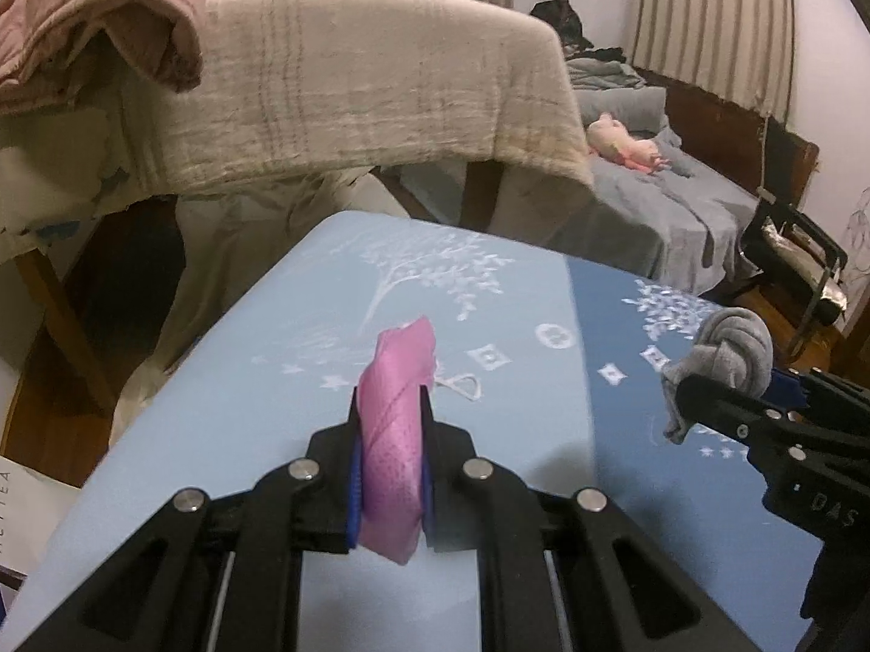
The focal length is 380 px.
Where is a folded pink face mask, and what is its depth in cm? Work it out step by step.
Pixel: (397, 439)
Edges: (361, 437), (423, 441)
Size in the image = √((423 - 361)² + (441 - 437)²) = 62 px
Physical size ≈ 1.5 cm
Depth = focal length × physical size / size in the image = 380 × 1.5 / 62 = 9.2 cm
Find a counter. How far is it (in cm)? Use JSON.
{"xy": [279, 336], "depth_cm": 26.9}
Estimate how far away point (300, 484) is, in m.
0.069
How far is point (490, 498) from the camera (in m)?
0.065
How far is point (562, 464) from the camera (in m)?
0.195
